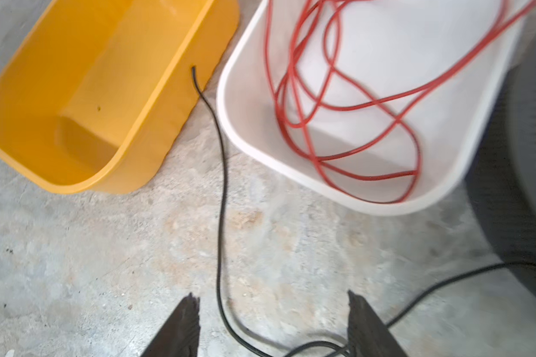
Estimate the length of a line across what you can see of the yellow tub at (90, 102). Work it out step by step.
True size ≈ 16.7 cm
Opposite edges: (48, 7), (194, 104)
Size in pixels = √((194 - 48)² + (104 - 7)²) = 175 px
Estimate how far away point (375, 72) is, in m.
0.251
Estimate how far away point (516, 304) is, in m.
0.187
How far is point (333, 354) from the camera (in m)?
0.199
